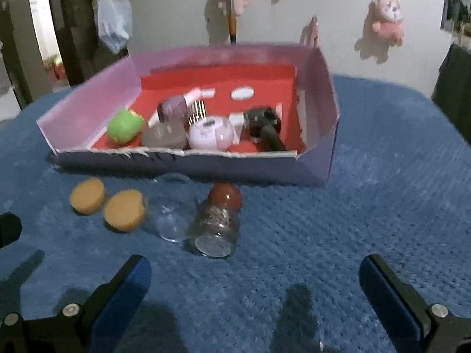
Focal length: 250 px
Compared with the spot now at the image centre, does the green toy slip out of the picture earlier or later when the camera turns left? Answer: Later.
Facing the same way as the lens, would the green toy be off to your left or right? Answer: Left.
